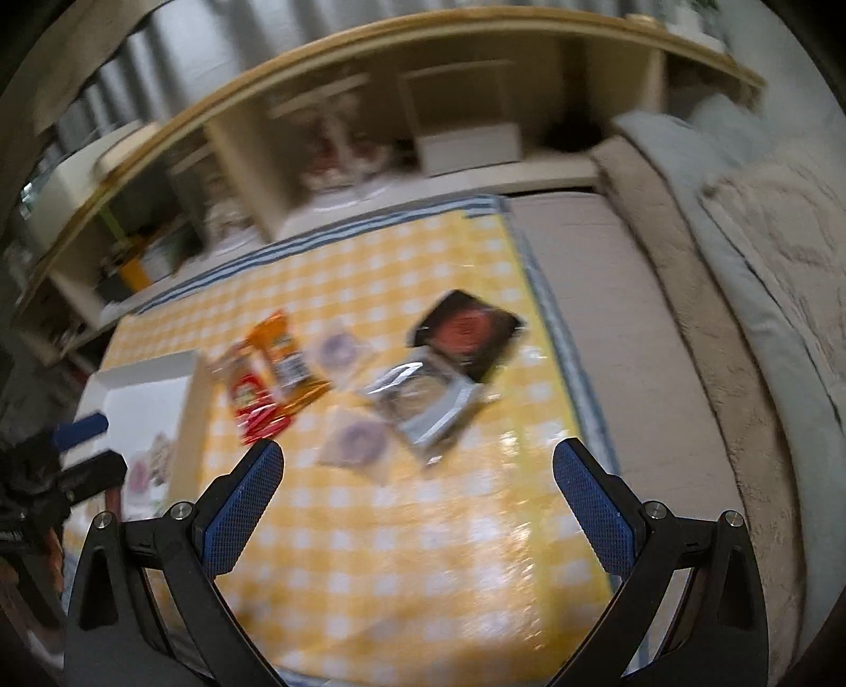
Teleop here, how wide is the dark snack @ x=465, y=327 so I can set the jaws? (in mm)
~74 mm
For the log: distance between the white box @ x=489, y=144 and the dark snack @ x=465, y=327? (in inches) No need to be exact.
~14 in
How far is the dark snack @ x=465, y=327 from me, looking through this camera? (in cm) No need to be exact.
~28 cm
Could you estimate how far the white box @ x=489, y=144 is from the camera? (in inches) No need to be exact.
~17 in
